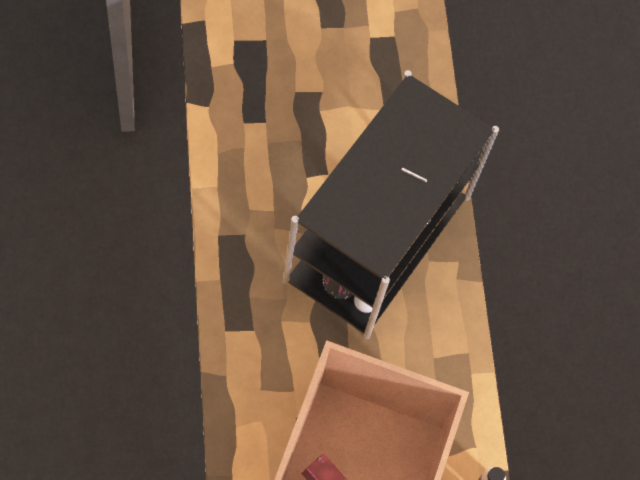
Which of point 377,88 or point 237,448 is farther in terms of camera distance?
point 377,88

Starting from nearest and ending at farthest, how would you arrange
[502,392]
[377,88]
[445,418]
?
[445,418] < [377,88] < [502,392]

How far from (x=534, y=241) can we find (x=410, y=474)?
111.8 centimetres

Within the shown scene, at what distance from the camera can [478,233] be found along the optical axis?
11.580 ft

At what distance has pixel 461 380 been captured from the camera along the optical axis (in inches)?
104.25

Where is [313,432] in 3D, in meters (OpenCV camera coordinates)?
(-0.012, 0.354, 2.584)

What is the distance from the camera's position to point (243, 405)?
2597 millimetres

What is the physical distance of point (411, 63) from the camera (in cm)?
290.2

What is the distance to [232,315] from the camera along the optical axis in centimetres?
266.2

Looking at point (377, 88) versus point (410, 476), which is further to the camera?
point (377, 88)

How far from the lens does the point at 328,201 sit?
2438mm

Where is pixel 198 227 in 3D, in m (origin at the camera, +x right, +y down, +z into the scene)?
(-0.235, -0.024, 2.726)

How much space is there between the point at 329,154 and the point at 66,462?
3.287 ft

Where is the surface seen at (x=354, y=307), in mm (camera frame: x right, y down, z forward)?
(66, 129, 2678)

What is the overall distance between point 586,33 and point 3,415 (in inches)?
71.49

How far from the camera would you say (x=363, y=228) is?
2424 mm

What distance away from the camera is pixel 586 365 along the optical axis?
3417 millimetres

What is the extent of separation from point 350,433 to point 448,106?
0.624 m

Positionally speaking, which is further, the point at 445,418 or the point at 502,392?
the point at 502,392

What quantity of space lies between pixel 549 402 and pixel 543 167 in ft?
2.051

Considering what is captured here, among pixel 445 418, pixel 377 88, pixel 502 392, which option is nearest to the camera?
pixel 445 418

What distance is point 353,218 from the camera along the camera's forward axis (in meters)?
2.429

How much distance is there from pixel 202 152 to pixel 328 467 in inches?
28.33
